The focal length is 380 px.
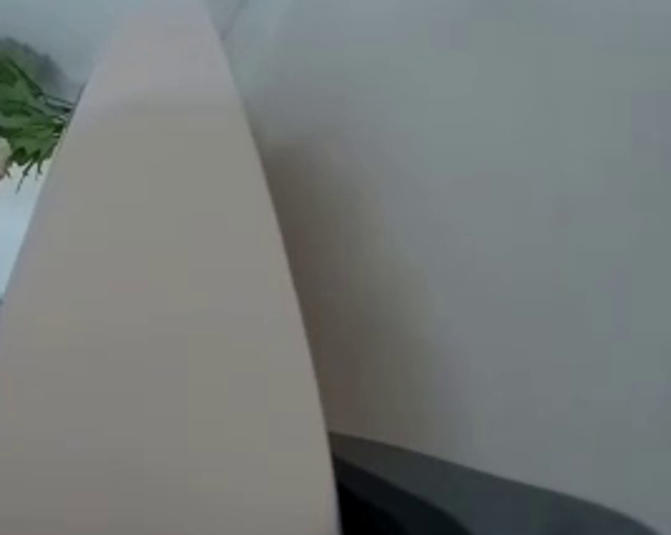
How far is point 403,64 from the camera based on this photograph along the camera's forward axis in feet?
0.57

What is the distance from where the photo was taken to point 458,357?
0.14m

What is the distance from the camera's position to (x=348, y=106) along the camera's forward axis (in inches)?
7.87

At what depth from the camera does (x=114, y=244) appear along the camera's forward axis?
0.09 meters

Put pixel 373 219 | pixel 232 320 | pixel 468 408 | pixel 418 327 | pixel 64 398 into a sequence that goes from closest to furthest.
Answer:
pixel 64 398
pixel 232 320
pixel 468 408
pixel 418 327
pixel 373 219

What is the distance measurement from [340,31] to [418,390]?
19.2cm

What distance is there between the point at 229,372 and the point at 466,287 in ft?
0.29

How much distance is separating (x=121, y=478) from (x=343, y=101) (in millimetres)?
199

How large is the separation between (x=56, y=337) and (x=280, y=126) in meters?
0.21

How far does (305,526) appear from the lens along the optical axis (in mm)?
73

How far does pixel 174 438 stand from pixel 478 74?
15.5 cm

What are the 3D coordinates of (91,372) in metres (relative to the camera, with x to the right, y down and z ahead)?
(-0.050, 0.024, 0.068)

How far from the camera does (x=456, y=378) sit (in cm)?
13.4

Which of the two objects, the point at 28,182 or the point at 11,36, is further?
the point at 28,182

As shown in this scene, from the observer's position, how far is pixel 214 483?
0.223ft

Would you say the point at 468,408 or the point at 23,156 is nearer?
the point at 468,408

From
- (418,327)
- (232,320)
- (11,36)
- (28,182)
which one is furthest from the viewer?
(28,182)

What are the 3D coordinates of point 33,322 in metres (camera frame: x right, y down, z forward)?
(-0.066, 0.014, 0.067)

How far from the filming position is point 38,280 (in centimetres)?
7.2

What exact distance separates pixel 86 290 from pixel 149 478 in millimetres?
47

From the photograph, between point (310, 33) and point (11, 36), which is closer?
point (310, 33)

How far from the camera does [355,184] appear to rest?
0.19 m

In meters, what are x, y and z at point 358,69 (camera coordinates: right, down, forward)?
(0.018, -0.102, 0.198)
